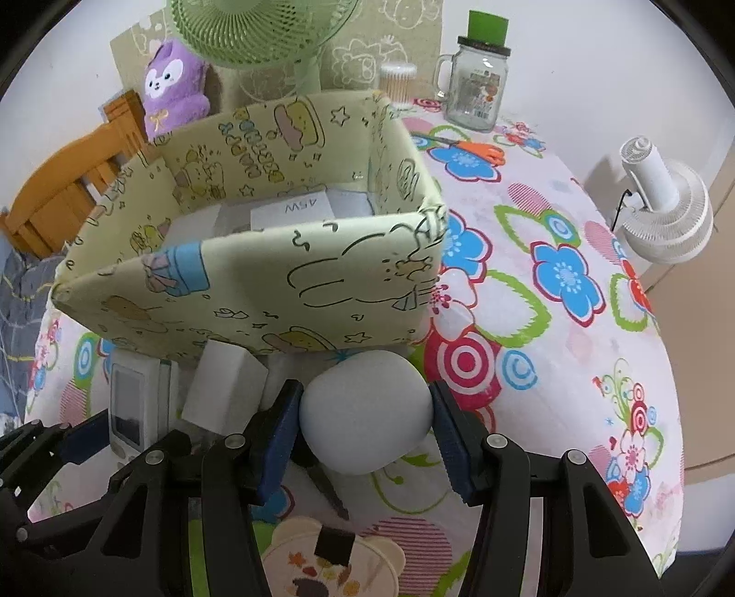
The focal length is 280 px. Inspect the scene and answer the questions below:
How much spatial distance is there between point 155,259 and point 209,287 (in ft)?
0.076

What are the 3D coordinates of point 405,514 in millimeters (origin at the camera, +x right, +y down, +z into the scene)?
(21, 106, 121)

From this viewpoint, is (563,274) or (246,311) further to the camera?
(563,274)

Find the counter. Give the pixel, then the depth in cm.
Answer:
(551, 367), 15.7 cm

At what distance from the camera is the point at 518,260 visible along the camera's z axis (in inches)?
7.88

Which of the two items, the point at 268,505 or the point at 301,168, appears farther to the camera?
the point at 301,168

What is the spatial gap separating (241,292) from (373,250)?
0.164ft

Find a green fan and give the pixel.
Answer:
(257,32)

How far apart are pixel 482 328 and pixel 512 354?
0.027 m

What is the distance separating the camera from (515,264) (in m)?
0.198

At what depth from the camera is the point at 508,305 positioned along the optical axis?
0.591 feet

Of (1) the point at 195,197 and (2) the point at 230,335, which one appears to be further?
(1) the point at 195,197

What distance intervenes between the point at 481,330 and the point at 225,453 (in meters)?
0.158

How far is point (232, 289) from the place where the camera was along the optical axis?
9.4 cm

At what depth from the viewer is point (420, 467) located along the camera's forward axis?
0.134 m

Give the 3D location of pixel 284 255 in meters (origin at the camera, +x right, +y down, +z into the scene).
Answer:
(-0.025, -0.018, 0.084)

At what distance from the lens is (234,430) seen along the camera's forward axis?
12.0cm

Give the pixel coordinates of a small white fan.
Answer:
[662,211]

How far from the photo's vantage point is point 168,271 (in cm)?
8.0

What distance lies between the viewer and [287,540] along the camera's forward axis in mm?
102
